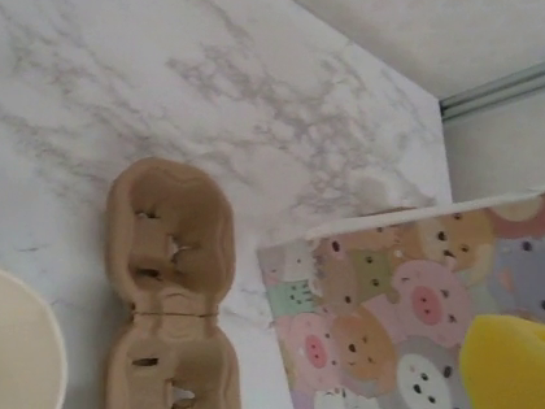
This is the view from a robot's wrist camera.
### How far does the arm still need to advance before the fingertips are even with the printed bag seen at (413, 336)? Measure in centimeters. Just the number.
19.7

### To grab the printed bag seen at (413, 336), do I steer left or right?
right

